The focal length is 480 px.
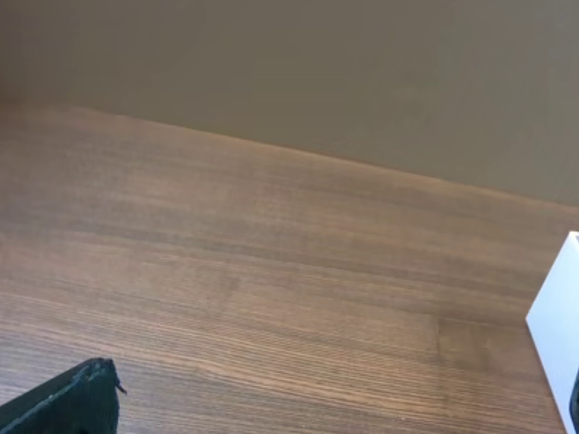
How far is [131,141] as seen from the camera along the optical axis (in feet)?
1.911

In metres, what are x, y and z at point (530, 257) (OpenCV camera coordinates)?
(0.253, 0.042, 0.471)

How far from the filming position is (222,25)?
0.572 meters

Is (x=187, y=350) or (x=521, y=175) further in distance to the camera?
(x=521, y=175)

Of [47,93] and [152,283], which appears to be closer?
[152,283]

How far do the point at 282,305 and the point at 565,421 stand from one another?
0.699ft

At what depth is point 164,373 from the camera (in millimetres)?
302

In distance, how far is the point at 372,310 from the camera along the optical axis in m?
0.374

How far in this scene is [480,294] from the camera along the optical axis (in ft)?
1.335

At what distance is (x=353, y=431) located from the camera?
0.914 feet

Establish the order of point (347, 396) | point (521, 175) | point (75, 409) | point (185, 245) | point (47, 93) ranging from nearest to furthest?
point (75, 409), point (347, 396), point (185, 245), point (521, 175), point (47, 93)

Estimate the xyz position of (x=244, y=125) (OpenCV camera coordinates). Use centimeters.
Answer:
(-5.7, -11.9, 63.0)

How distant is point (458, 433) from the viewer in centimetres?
28.2

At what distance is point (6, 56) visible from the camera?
0.645m

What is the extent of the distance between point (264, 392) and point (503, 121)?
446mm

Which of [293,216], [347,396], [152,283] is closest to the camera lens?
[347,396]

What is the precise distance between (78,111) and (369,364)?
50.7cm

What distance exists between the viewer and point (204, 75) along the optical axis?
60.6 centimetres

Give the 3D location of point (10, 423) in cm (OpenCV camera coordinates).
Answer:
(-3.9, 2.9, 7.3)

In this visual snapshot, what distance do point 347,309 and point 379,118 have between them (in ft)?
0.990

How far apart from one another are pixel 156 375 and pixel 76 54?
0.480m

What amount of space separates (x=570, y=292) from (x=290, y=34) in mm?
415

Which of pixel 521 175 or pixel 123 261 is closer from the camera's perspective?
pixel 123 261
